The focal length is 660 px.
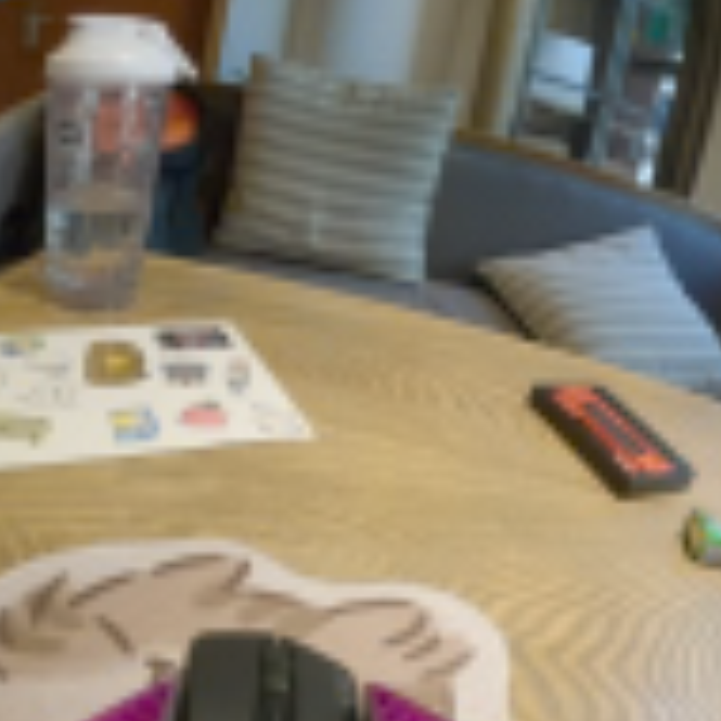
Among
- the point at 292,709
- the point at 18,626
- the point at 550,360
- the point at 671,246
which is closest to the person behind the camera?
the point at 292,709

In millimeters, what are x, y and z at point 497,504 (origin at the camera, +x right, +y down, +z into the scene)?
(79, 80, 368)

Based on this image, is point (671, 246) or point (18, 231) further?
point (671, 246)

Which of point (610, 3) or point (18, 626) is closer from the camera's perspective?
point (18, 626)

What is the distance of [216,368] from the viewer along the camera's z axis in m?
0.438

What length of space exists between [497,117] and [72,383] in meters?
2.157

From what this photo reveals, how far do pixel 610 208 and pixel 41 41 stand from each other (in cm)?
244.5

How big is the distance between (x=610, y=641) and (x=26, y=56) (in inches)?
122.27

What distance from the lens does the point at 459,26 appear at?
7.883 feet

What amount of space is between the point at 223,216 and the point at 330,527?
1129 mm

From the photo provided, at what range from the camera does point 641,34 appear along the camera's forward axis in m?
2.142

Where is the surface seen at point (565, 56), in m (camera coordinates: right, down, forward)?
(0.750, -1.094, 2.110)

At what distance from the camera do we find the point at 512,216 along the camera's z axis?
141.5 centimetres

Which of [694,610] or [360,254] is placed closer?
[694,610]

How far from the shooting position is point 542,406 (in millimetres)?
482

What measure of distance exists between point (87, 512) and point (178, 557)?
0.170 ft

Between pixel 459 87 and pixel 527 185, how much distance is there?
1.328 metres

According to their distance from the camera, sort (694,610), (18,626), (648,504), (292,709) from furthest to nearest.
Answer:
(648,504), (694,610), (18,626), (292,709)

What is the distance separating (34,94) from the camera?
8.443ft

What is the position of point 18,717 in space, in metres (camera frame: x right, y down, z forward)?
(-0.115, 0.120, 0.182)

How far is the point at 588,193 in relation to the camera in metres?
1.405

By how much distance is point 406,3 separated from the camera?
229.5cm

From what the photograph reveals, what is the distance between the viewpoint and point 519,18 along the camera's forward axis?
2055 millimetres
